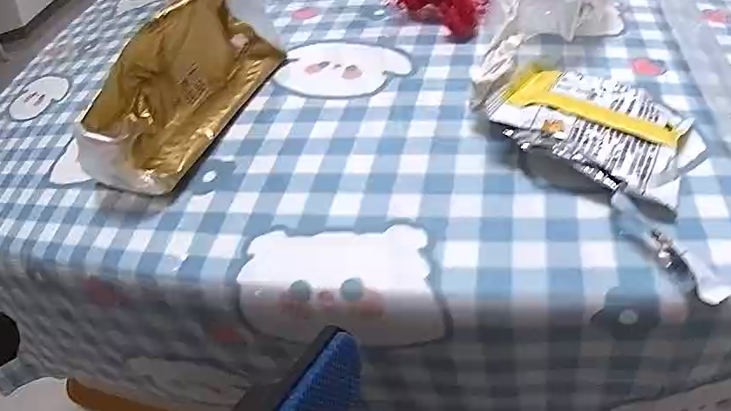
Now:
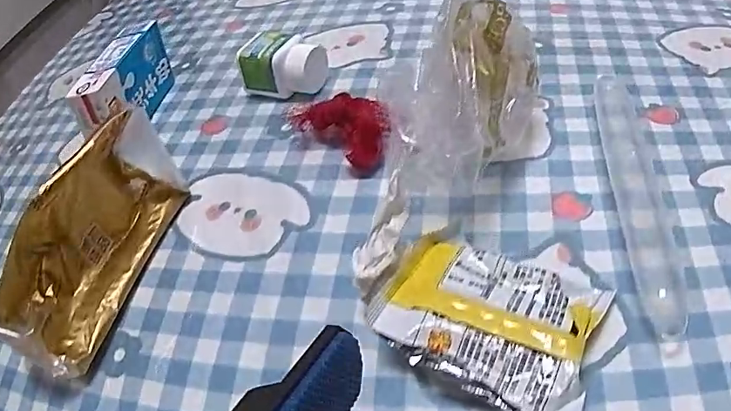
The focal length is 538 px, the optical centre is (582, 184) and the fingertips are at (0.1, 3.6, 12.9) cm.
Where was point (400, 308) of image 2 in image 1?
[514, 107]
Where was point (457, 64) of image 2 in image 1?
out of view
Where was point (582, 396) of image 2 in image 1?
[677, 182]
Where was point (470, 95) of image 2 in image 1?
out of view
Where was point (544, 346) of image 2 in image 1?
[645, 133]
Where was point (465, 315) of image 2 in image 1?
[576, 108]
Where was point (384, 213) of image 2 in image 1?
[502, 36]
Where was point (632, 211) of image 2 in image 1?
[701, 71]
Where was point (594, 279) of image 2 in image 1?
[674, 112]
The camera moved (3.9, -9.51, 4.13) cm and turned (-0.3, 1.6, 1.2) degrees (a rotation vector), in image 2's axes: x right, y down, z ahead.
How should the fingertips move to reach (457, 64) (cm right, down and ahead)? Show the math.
In image 1: out of view, so can't triangulate
Depth ≈ 28.3 cm
Right of the camera ≈ -6.8 cm
Down from the camera ≈ -6.5 cm
Offset = (right, down, depth) − fingertips = (-6.8, -6.5, 28.3) − (0.1, 3.6, 12.9) = (-6.9, -10.1, 15.4) cm
Between the fingers? no
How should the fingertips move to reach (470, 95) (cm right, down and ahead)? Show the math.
In image 1: out of view, so can't triangulate
Depth ≈ 27.7 cm
Right of the camera ≈ -5.9 cm
Down from the camera ≈ -4.7 cm
Offset = (right, down, depth) − fingertips = (-5.9, -4.7, 27.7) − (0.1, 3.6, 12.9) = (-6.0, -8.3, 14.8) cm
Between the fingers? no
